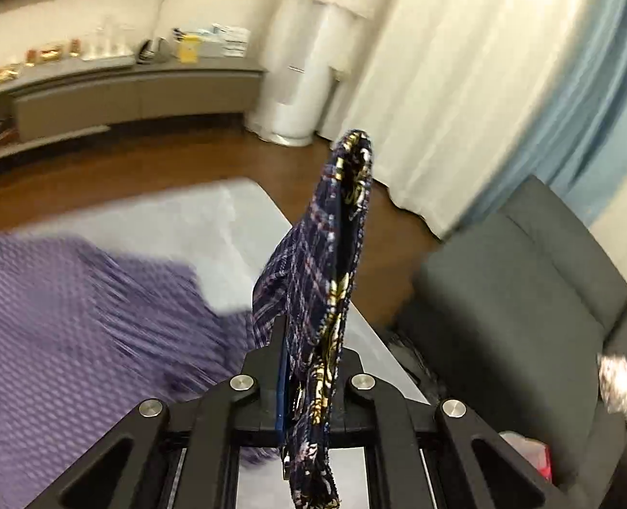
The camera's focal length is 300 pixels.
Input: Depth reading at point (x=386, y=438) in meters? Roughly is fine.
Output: 0.06m
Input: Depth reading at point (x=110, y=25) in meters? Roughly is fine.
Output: 0.80m
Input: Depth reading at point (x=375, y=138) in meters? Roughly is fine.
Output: 1.45m
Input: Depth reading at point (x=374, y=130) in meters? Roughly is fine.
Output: 1.43m
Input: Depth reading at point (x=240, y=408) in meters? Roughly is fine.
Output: 0.07m
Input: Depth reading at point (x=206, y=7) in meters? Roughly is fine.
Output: 1.00m
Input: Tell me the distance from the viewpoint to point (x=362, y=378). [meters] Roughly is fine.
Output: 0.08m
